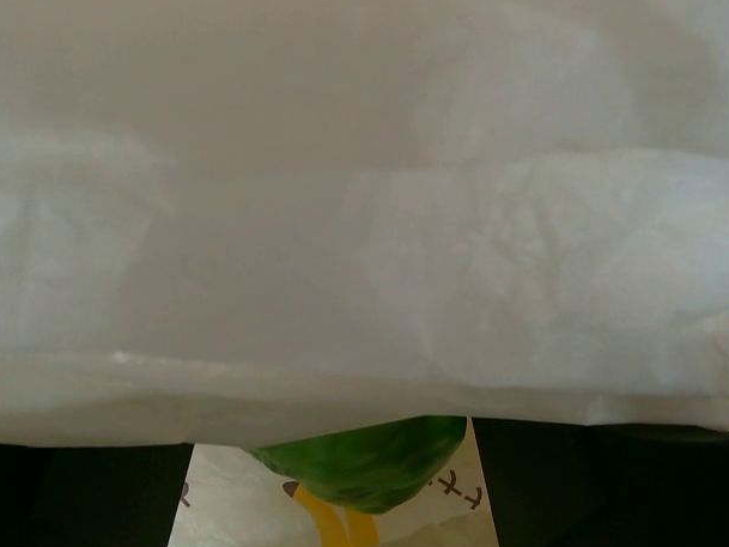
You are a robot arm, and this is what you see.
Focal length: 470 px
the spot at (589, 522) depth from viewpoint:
0.069 metres
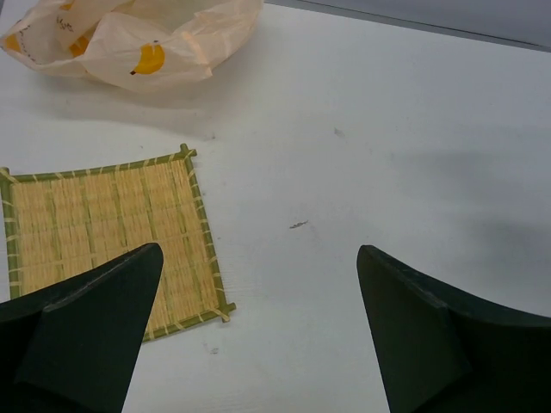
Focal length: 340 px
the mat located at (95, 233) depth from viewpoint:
0.385 metres
